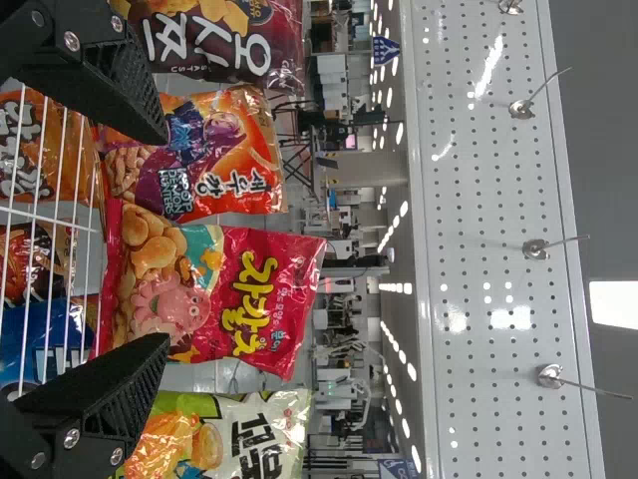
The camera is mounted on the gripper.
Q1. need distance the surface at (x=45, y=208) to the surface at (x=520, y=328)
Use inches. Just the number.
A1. 23.9

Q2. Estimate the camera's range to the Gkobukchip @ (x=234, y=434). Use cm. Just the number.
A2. 42.4

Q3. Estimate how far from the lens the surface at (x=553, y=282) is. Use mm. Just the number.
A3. 452

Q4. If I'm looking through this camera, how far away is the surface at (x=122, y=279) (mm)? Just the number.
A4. 408

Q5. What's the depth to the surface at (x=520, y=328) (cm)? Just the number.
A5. 44.6

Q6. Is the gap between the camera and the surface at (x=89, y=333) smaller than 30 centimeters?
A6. no

